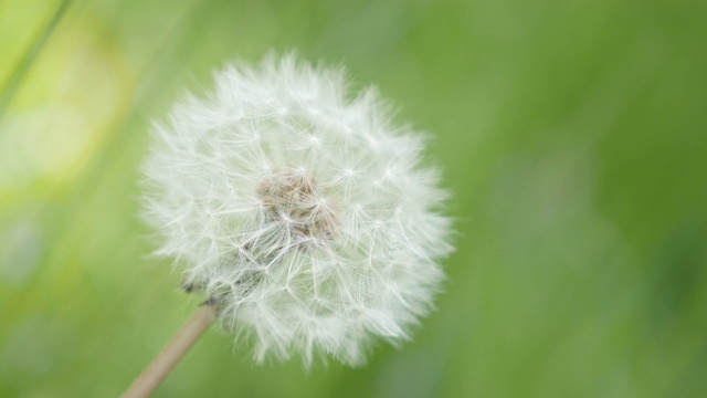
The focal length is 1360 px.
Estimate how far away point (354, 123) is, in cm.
19.5
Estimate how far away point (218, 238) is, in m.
0.184
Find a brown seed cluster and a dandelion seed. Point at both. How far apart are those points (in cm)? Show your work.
Brown seed cluster: at (297, 206), depth ~ 18.4 cm
Dandelion seed: at (298, 211), depth ~ 18.4 cm
Difference in the image plane ~ 0.1 cm
Depth difference = 18.4 - 18.4 = 0.0 cm
Straight-line distance = sqrt(difference in the image plane**2 + depth difference**2) = sqrt(0.1**2 + 0.0**2) = 0.1 cm
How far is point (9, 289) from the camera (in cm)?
22.7
